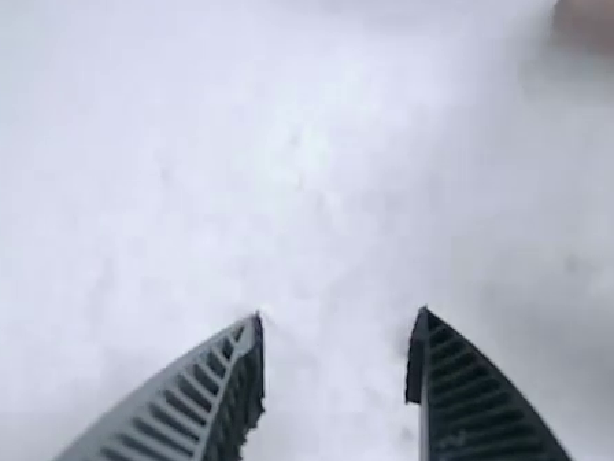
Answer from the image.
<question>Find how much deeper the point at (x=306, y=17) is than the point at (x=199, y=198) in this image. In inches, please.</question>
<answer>1.4</answer>
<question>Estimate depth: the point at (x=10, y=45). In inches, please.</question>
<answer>10.3</answer>
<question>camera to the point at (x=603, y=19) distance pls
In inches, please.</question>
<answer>9.0</answer>
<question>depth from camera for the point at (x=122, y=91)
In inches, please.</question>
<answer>9.5</answer>
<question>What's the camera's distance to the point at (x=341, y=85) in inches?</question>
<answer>9.0</answer>
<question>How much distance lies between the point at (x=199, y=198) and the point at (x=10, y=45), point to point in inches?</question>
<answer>4.8</answer>
